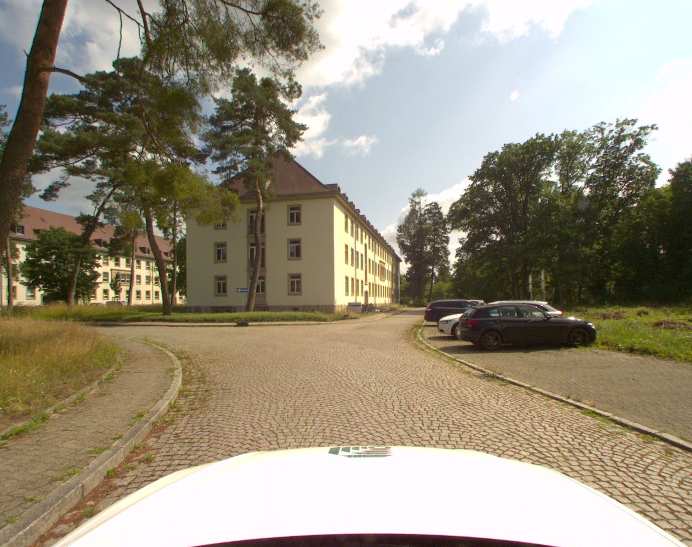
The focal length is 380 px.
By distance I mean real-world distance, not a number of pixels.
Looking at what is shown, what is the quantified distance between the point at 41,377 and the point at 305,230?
3412cm

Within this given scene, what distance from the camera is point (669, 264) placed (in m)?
52.3

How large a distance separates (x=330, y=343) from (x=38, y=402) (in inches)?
352

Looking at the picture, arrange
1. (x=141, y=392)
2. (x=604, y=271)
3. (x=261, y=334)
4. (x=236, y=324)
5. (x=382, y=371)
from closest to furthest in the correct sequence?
(x=141, y=392) → (x=382, y=371) → (x=261, y=334) → (x=236, y=324) → (x=604, y=271)

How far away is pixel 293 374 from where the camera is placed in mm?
7910

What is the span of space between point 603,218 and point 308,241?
130ft

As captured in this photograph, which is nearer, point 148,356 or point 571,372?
point 571,372

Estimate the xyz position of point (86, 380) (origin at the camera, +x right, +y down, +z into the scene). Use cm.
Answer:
(-452, 185, 666)

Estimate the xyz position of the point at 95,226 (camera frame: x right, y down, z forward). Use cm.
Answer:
(-2115, -385, 3322)

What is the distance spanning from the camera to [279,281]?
130ft

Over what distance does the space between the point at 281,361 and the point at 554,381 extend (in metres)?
6.19

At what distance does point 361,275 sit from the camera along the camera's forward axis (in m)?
51.6

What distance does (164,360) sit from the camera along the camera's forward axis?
986 cm

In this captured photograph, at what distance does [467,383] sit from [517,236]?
55.8 m

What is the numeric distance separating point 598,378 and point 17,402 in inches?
378

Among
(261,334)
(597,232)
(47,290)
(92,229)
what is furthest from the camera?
(47,290)

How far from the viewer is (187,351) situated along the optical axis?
40.6 ft

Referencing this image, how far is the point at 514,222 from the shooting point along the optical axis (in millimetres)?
57289

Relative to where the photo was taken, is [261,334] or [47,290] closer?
[261,334]

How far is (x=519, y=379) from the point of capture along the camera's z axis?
24.4 ft

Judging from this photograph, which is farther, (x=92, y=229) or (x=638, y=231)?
(x=638, y=231)

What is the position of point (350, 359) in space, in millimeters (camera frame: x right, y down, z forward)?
(102, 2150, 9536)

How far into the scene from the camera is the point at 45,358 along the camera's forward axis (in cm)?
763
